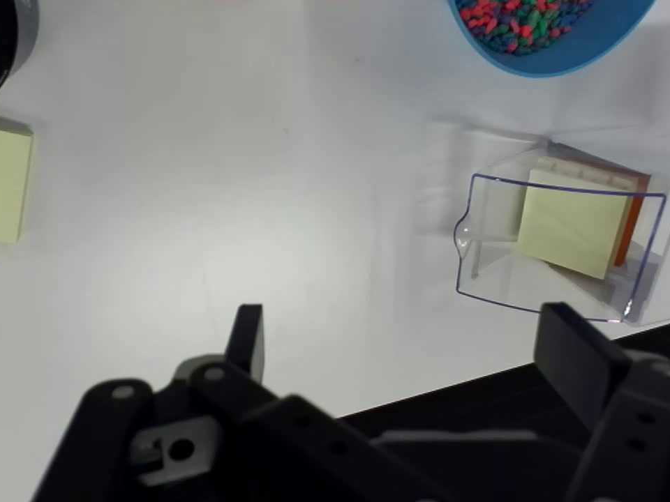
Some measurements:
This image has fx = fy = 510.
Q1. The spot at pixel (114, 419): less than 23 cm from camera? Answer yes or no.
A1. Yes

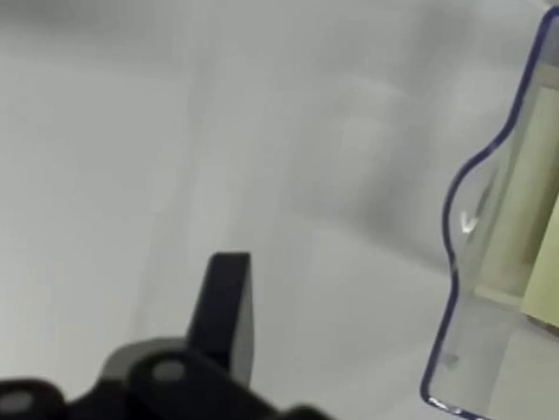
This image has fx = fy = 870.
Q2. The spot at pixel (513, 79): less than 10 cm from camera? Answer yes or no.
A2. No

